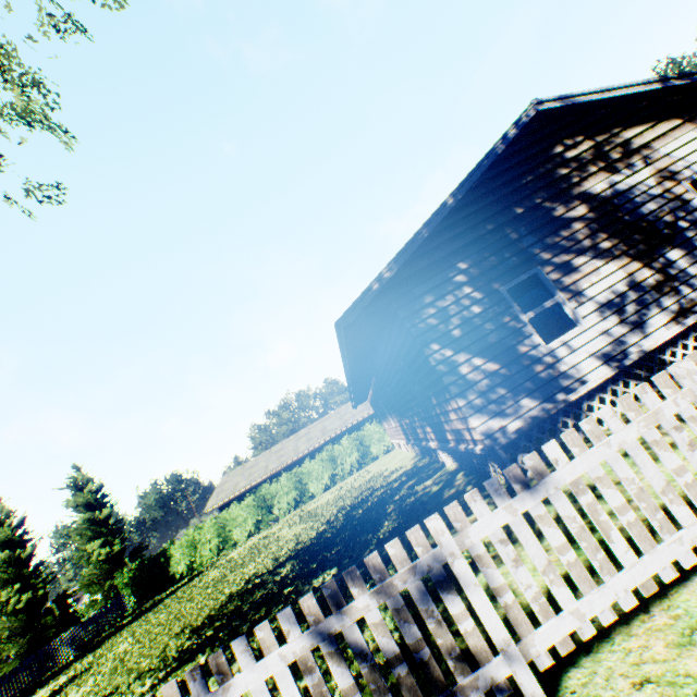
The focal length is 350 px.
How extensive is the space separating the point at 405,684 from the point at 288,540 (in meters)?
14.5

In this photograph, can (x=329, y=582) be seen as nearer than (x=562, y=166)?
Yes

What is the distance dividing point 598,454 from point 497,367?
4288mm

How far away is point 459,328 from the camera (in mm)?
7164

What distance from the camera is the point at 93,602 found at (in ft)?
85.8

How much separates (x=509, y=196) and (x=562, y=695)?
8.29 metres

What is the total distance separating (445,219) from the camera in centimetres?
780

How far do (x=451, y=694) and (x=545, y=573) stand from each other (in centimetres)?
107

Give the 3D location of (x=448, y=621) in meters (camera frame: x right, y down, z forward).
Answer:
(1.14, 3.13, 4.00)

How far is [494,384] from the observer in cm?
686

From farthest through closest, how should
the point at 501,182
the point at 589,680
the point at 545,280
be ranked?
the point at 501,182 → the point at 545,280 → the point at 589,680

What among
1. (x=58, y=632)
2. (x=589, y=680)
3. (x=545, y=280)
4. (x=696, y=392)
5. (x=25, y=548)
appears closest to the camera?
(x=589, y=680)

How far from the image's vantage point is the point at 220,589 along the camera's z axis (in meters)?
13.2

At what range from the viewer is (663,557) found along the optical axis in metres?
2.60

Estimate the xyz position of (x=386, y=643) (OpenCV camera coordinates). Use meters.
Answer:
(0.28, 2.17, 2.56)

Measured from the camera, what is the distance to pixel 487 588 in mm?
4133

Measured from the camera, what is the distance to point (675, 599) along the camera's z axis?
267cm

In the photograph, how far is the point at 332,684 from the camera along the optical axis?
4.04 m

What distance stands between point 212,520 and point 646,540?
30141 mm

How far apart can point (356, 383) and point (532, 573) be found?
468 inches

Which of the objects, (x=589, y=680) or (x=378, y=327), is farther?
(x=378, y=327)

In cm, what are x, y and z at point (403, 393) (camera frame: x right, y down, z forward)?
(183, 150, 1160)

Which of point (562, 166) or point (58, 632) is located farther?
point (58, 632)
